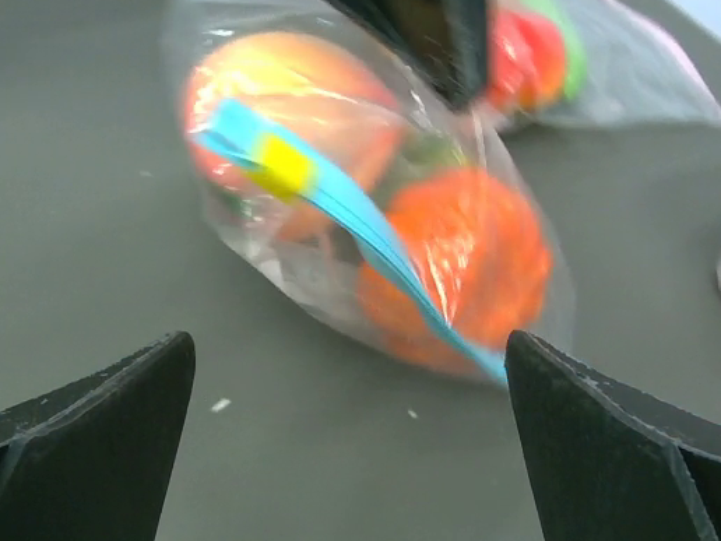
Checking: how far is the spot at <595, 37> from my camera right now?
0.423 m
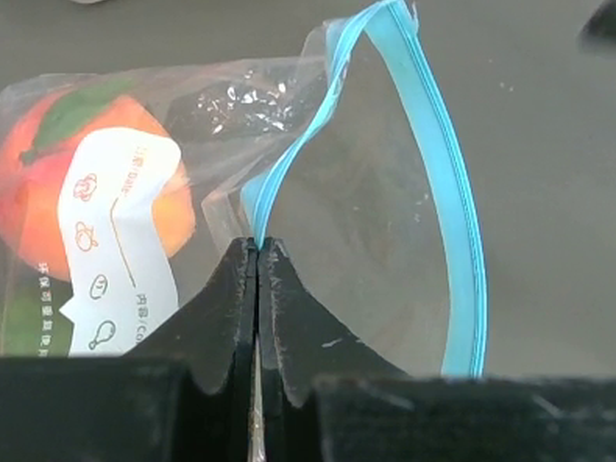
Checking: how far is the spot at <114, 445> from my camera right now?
0.032 m
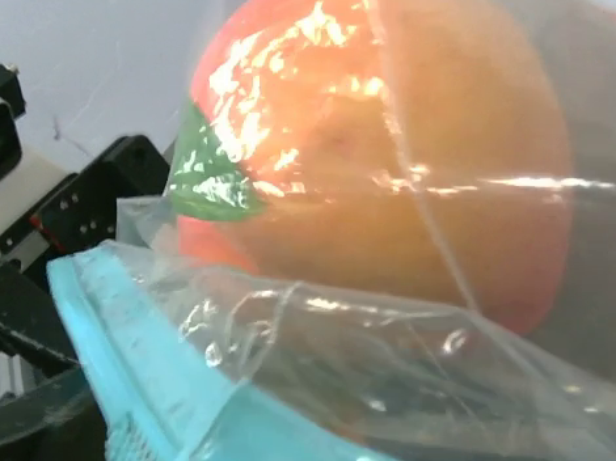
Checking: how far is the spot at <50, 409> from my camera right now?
0.077 m
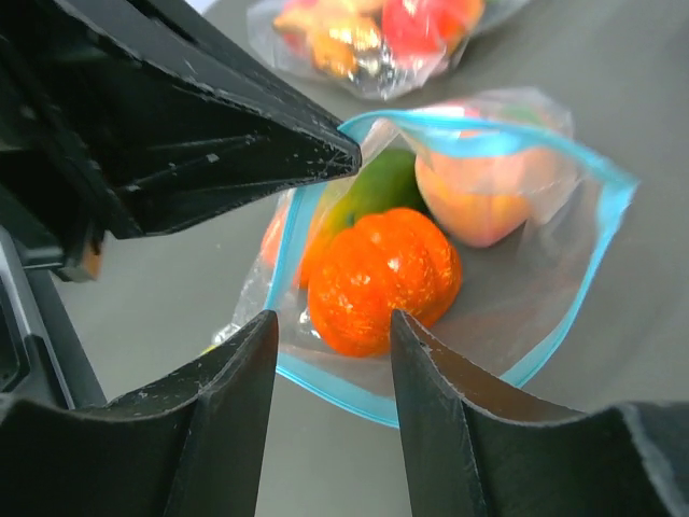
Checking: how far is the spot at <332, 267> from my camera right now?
0.200 m
